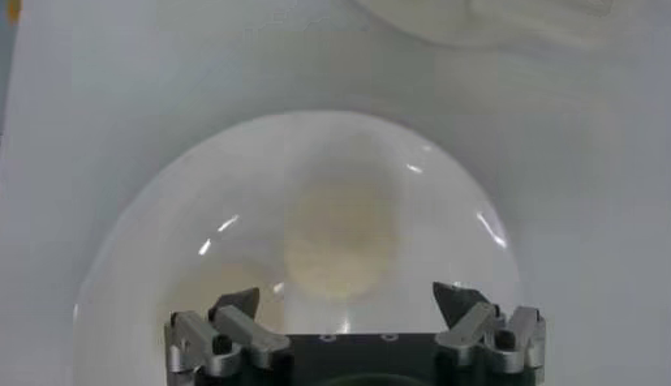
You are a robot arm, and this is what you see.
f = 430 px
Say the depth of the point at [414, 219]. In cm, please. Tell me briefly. I'd estimate 31.8 cm.
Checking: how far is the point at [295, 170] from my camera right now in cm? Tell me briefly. Approximately 28.9 cm.
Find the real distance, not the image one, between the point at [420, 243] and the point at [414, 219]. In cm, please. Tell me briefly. About 1.9 cm.
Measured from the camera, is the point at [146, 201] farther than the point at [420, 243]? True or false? False
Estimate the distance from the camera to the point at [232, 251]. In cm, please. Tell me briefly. Around 28.3 cm.
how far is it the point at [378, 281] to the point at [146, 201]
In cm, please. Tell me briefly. About 16.7 cm, straight-line.
